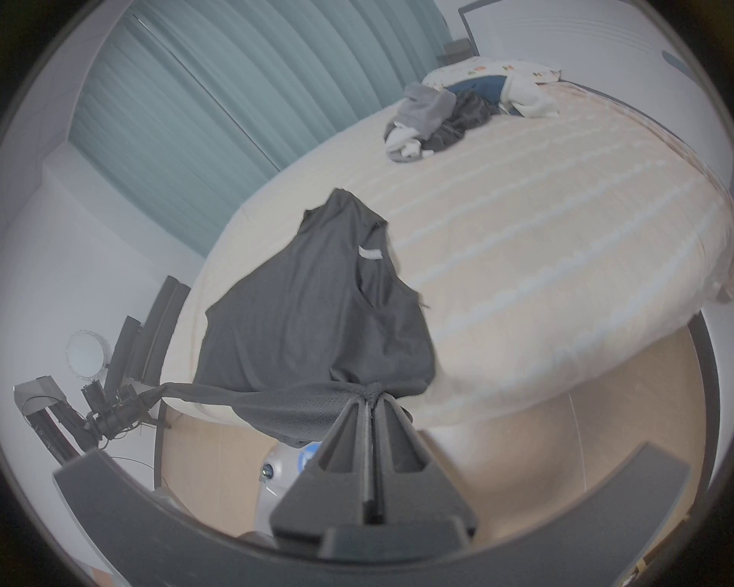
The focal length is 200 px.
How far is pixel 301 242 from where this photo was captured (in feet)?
1.425

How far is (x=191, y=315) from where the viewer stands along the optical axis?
0.677 meters

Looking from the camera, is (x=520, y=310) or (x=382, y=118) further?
(x=382, y=118)

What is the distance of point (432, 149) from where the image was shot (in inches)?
14.72

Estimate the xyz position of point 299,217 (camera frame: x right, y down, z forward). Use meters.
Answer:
(-0.192, -0.217, 0.533)

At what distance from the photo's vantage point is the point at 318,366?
0.776ft

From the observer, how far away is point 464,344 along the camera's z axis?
183 millimetres

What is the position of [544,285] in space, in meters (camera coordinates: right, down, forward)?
(0.184, -0.008, 0.162)

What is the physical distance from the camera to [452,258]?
0.237 meters

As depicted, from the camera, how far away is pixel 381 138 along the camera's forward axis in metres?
0.586

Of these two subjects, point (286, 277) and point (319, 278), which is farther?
point (286, 277)

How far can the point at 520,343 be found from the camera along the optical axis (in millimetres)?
155

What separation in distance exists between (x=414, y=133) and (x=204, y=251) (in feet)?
9.170

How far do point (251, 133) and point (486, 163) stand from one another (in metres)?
1.778

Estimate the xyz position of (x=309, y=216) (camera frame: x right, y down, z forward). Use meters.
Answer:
(-0.144, -0.193, 0.467)

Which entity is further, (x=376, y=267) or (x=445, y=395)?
(x=376, y=267)

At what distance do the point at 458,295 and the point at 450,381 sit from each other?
92mm

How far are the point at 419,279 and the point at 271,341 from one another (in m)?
0.256

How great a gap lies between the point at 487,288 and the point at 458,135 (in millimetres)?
407

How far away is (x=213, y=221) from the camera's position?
5.807 ft

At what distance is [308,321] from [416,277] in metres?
0.167

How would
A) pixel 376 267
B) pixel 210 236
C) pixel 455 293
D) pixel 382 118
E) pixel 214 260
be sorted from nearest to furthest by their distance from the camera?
pixel 455 293 < pixel 376 267 < pixel 382 118 < pixel 214 260 < pixel 210 236

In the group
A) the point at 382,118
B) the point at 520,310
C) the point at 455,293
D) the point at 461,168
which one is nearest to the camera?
the point at 520,310
